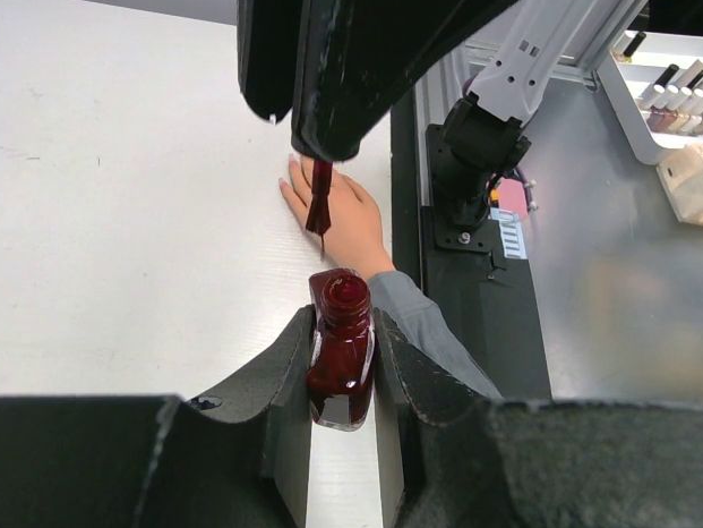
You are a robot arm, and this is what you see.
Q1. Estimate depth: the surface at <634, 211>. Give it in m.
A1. 0.606 m

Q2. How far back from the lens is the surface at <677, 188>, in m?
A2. 0.610 m

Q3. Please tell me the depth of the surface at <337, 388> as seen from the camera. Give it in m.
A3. 0.111 m

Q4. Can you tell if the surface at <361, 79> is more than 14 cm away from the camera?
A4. Nope

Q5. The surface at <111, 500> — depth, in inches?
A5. 1.2 in

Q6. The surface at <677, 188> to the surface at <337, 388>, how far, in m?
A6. 0.689 m

